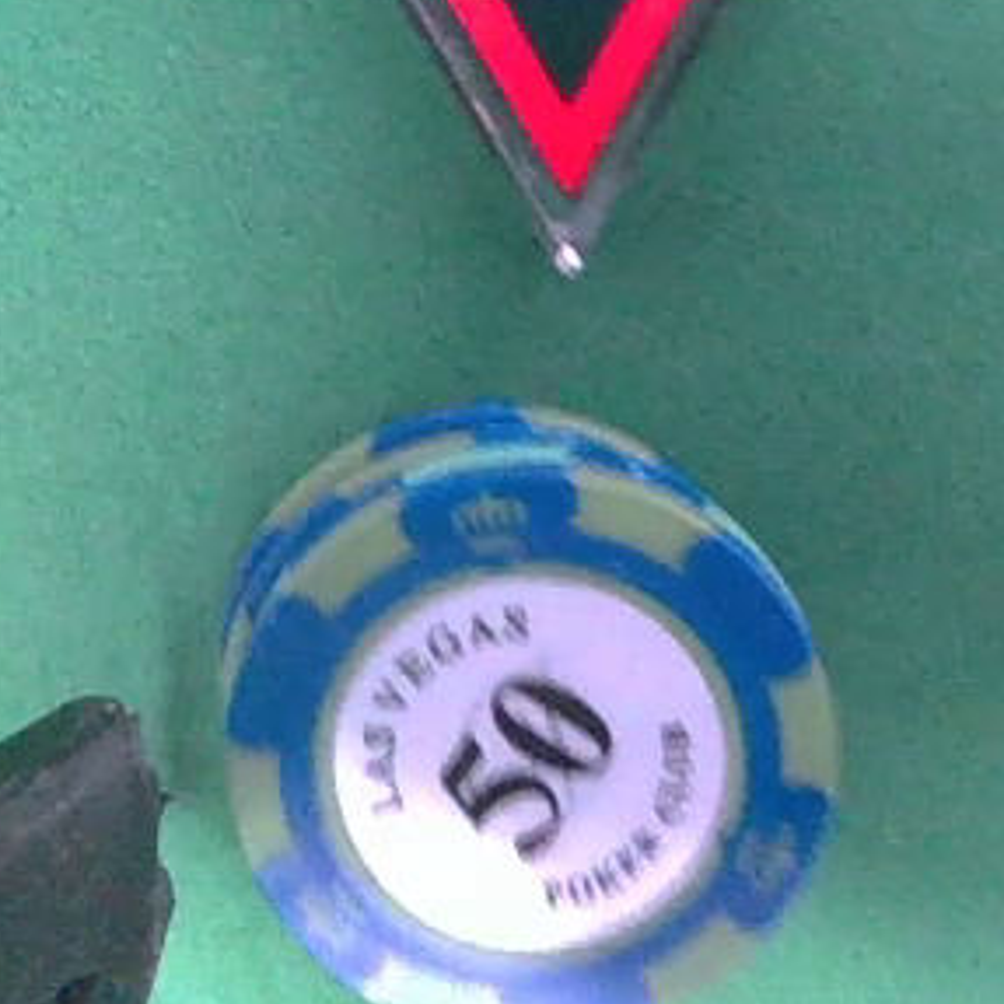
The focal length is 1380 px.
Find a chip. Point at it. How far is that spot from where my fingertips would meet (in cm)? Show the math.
Where the fingertips would meet: at (660, 794), depth ≈ 9.5 cm
Chip: at (529, 729), depth ≈ 8.9 cm
Ahead = object depth − fingertip depth = 8.9 − 9.5 = -0.6 cm
Right of the fingertips ≈ -0.9 cm
Down from the fingertips ≈ -0.7 cm
Total distance = √(ahead² + right² + down²) = √((-0.6)² + (-0.9)² + (-0.7)²) = 1.3 cm
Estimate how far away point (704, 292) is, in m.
0.098
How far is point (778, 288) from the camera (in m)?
0.098
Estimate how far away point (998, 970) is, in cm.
10.6
